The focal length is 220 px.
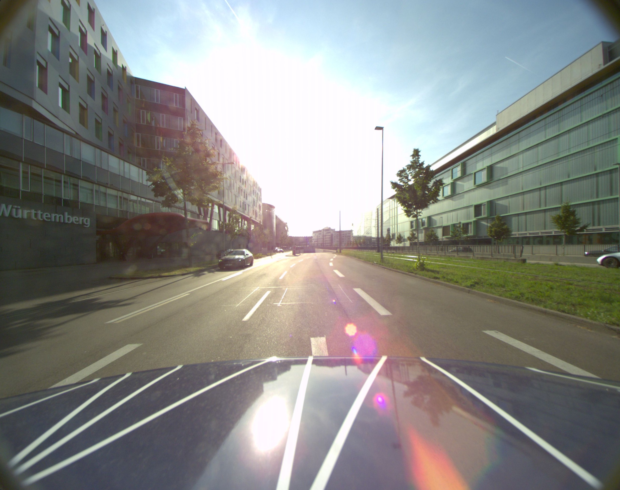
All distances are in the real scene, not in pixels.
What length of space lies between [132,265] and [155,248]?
1423 cm

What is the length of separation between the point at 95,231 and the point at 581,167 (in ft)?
193

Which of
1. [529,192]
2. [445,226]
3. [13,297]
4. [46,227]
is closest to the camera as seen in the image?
[13,297]

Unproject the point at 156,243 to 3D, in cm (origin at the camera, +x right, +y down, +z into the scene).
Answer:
(-2069, -57, 2904)

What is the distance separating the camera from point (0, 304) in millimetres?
6956

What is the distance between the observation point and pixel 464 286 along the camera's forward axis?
303 inches

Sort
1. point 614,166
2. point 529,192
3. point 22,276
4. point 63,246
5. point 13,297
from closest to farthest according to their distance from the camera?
point 13,297, point 22,276, point 63,246, point 614,166, point 529,192

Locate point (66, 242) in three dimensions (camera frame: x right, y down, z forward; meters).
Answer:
(-20.20, -0.44, 17.98)

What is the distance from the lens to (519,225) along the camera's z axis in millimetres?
38758

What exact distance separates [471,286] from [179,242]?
37730 millimetres

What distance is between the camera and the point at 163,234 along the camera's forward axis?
96.7 feet

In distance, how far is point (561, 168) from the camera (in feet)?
106

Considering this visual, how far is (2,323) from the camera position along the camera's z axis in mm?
5338

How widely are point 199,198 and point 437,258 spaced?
963 inches

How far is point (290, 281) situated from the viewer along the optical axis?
10.3m

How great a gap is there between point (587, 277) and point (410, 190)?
8560 mm

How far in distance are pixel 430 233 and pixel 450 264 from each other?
45.3 m

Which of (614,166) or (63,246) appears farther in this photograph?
(614,166)

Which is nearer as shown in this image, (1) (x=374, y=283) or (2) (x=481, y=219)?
(1) (x=374, y=283)

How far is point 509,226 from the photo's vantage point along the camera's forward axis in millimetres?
40796

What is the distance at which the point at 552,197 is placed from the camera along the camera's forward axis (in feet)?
110

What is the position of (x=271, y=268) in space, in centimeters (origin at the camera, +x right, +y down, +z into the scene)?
(-298, 162, 1648)

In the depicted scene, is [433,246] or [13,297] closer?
[13,297]
